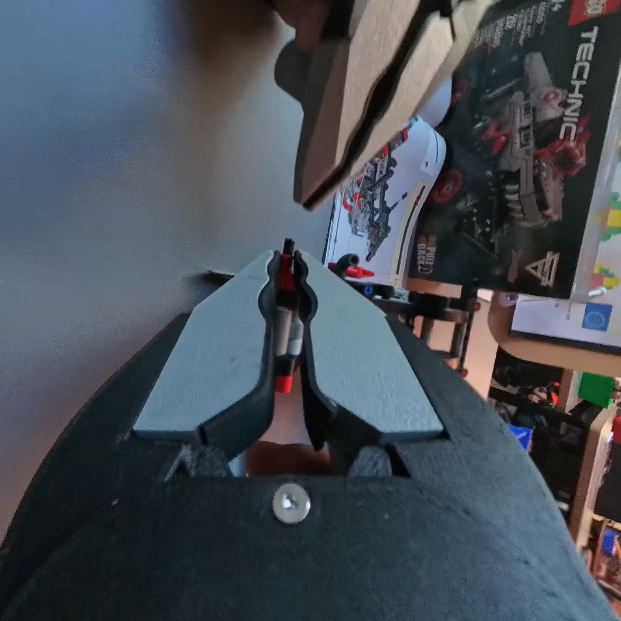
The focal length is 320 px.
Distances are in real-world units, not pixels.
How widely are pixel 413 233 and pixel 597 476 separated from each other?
1853 millimetres

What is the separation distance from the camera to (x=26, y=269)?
134 millimetres

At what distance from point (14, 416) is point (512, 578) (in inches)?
7.61

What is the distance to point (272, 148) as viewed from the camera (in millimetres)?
209

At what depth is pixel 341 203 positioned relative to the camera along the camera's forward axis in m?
0.27

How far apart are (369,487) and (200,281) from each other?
6.61 inches

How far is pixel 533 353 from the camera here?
1.360 ft

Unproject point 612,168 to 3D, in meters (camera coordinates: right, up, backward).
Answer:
(0.269, 0.130, -0.296)

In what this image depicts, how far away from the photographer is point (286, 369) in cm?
14.8

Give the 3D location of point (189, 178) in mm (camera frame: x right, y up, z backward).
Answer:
(-72, 78, -175)

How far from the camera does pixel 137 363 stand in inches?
3.05

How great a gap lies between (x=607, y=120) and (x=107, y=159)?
0.35 metres

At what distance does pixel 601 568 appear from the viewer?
3.74 meters

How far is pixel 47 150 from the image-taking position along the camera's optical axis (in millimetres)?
129

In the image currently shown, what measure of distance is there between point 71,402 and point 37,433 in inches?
0.73

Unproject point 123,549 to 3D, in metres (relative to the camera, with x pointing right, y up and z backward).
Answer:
(-0.027, -0.033, -0.046)

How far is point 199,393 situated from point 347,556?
0.137ft

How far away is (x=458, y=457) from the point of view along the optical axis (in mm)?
65
